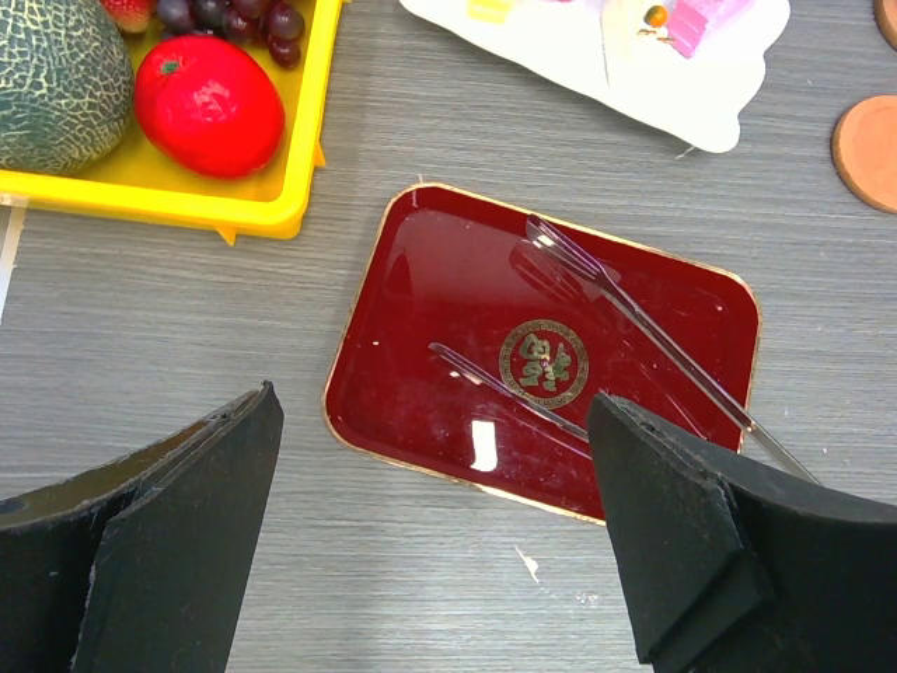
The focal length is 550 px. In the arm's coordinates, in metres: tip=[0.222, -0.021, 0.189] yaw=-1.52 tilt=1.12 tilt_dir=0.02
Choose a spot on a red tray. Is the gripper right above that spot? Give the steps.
Red tray: pixel (456, 279)
Where the gripper would land: (423, 443)
Offset right in the picture ~ 0.019 m
Offset up in the picture ~ 0.100 m
Picture right, in the arm's axes = (cos(yaw), sin(yaw)) = (cos(-1.52), sin(-1.52)) = (0.051, -0.999)
Picture up, in the arm's axes = (-sin(yaw), cos(yaw)) = (0.999, 0.051)
Move = offset right * picture right + offset up * picture up = 0.019 * (0.051, -0.999) + 0.100 * (0.999, 0.051) = (0.101, -0.014) m
Goal = tip + move = (0.222, -0.021) + (0.101, -0.014) = (0.323, -0.035) m
Distance to move = sqrt(0.101**2 + (-0.014)**2) = 0.102 m
Lined up (within 0.02 m)? 0.102 >= 0.02, so no
